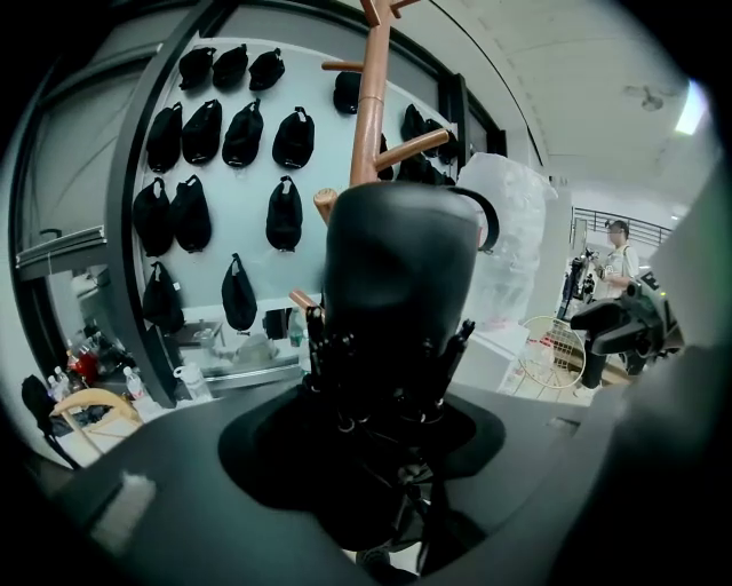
<question>Could you estimate how far point column 285, row 295 is from the camera?
[1] 70 centimetres
[2] 46 centimetres</question>
<answer>[1] 70 centimetres</answer>
<question>Camera-to-point column 217, row 252 range?
[1] 36 centimetres
[2] 51 centimetres
[3] 73 centimetres
[4] 26 centimetres</question>
<answer>[2] 51 centimetres</answer>
<question>Tell me the distance from the viewpoint to point column 275, row 363.
[1] 40 centimetres
[2] 82 centimetres</question>
<answer>[2] 82 centimetres</answer>
